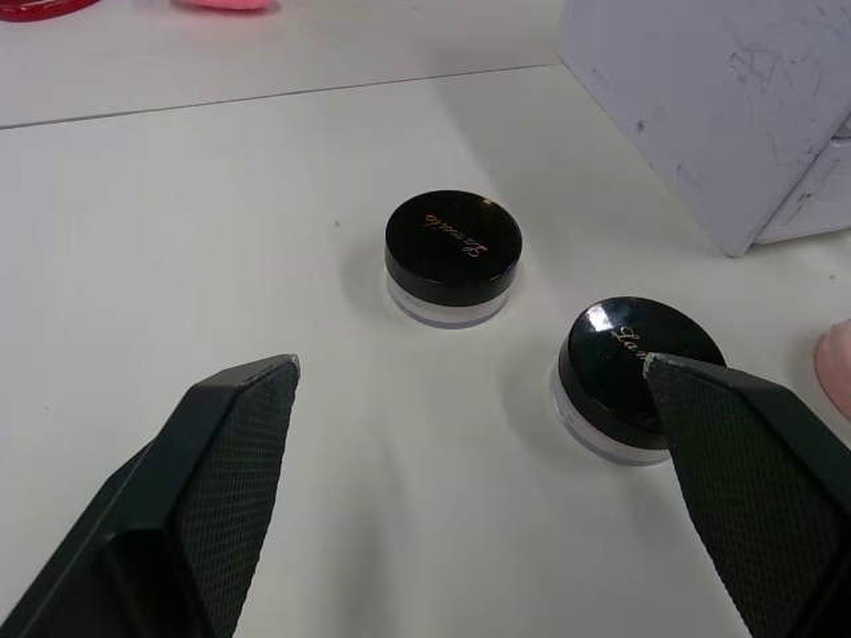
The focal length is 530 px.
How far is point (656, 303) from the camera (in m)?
0.177
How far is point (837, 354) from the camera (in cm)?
19.3
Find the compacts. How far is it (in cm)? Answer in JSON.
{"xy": [455, 242], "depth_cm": 19.7}
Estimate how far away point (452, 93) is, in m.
0.309
